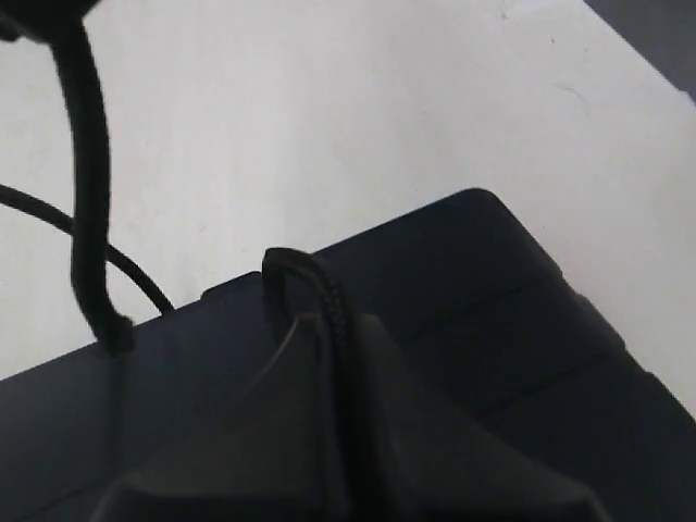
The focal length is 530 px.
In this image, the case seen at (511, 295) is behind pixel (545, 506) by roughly 6.5 in.
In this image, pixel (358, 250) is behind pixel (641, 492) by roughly 2.9 in.
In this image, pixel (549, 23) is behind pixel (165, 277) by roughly 4.3 in.
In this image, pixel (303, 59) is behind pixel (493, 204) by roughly 8.1 in.
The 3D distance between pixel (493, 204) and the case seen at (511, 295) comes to 2.0 in.
